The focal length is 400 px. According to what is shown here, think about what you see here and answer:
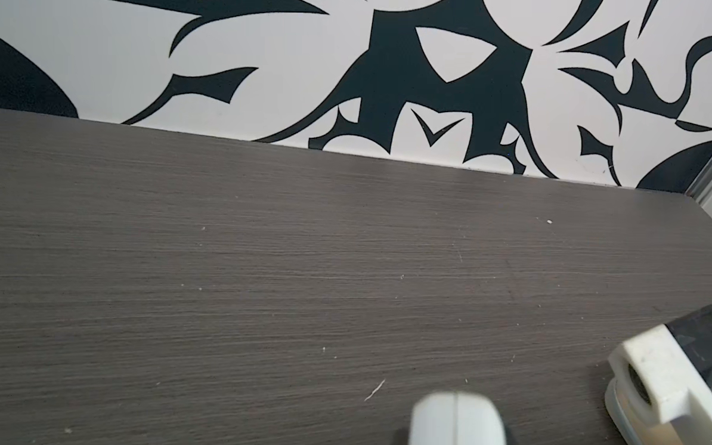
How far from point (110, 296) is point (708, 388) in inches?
16.25

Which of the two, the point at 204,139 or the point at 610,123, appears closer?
the point at 204,139

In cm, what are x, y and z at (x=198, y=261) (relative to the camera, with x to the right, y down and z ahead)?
(-13.8, 3.4, 41.7)

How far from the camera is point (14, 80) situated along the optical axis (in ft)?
1.806

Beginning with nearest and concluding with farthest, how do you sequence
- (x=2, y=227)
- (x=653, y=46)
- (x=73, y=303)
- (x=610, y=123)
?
(x=73, y=303)
(x=2, y=227)
(x=653, y=46)
(x=610, y=123)

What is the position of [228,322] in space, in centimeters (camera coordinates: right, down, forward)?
(-10.0, 7.9, 37.2)

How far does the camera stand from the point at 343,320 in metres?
0.385

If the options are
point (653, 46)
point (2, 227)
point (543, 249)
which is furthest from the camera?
point (653, 46)

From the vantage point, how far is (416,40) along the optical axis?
0.527 metres

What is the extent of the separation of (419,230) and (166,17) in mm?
359

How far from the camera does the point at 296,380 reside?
1.114 feet

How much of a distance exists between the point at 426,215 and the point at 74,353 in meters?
0.349

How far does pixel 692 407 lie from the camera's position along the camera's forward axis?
0.127 metres

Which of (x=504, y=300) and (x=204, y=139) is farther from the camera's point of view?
(x=204, y=139)

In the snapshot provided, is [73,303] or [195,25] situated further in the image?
[195,25]

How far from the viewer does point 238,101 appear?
570mm

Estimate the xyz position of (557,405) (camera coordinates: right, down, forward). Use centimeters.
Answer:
(18.8, 16.1, 33.8)

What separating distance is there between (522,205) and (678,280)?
0.246m

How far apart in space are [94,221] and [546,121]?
0.588m

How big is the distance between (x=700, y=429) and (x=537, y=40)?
1.731 feet

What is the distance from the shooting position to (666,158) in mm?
655

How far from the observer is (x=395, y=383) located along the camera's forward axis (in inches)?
13.55

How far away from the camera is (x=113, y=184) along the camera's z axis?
0.476 m
